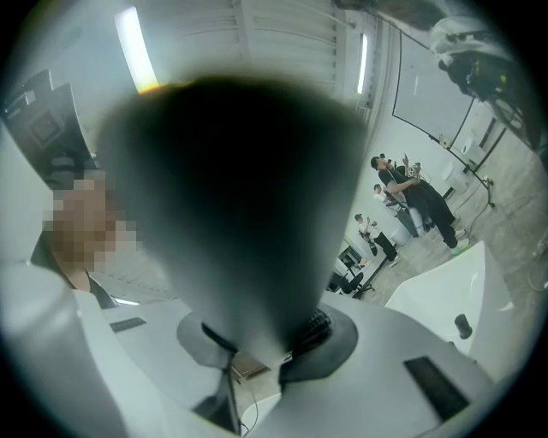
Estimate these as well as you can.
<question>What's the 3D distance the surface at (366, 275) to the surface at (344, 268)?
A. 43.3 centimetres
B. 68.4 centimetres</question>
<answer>B</answer>
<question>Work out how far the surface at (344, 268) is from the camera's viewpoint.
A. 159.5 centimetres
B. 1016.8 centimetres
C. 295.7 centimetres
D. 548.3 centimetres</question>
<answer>C</answer>
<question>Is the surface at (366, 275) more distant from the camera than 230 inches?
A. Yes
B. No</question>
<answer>B</answer>
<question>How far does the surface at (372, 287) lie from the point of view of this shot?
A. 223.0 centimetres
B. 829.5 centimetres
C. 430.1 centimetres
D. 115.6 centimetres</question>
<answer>A</answer>
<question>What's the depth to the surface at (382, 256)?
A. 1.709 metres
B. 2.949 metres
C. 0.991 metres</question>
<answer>B</answer>
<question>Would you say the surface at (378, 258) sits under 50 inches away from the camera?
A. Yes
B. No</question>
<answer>B</answer>
